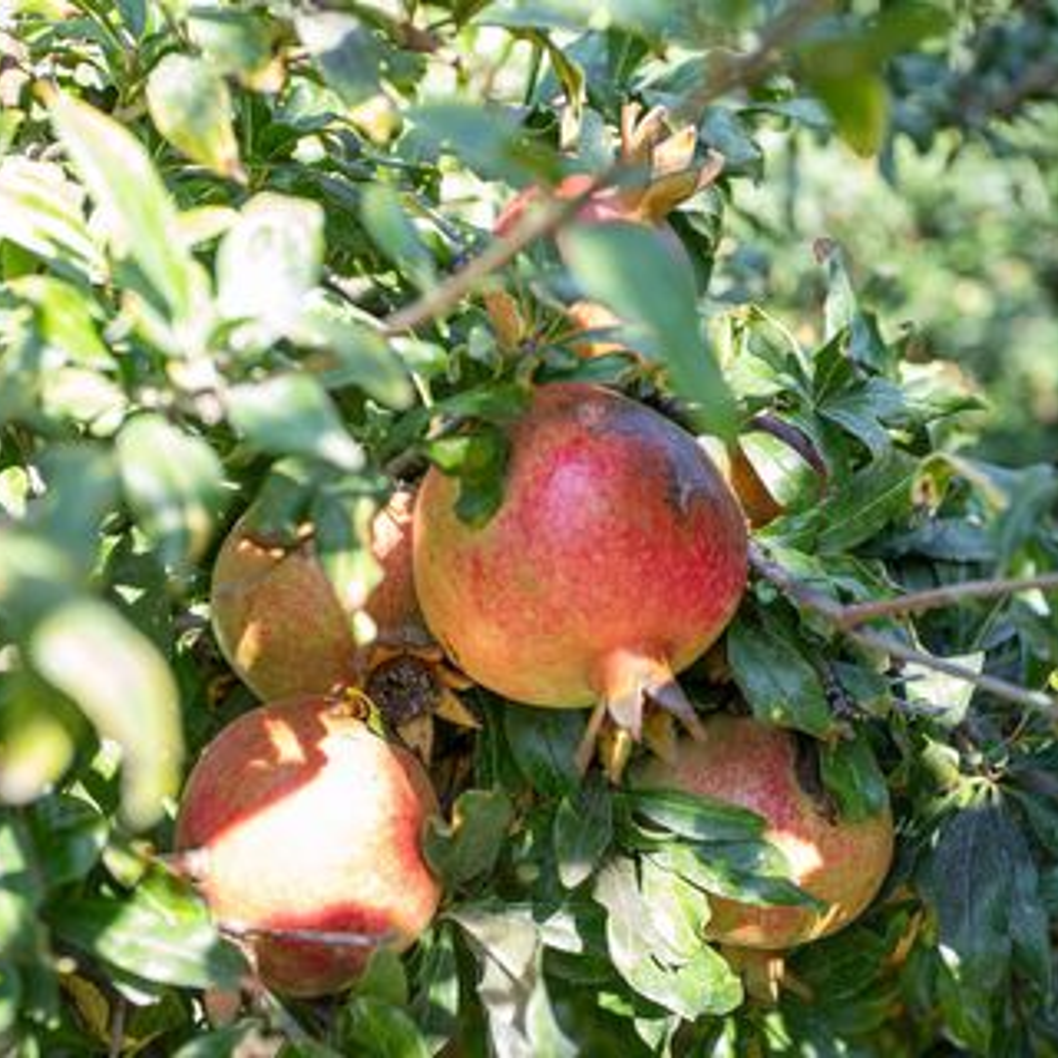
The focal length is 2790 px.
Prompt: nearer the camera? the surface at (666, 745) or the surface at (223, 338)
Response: the surface at (223, 338)

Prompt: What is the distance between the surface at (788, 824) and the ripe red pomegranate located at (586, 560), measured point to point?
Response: 129 millimetres

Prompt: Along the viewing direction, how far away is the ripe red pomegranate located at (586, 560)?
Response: 761 millimetres

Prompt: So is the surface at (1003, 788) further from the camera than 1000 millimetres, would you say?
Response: no

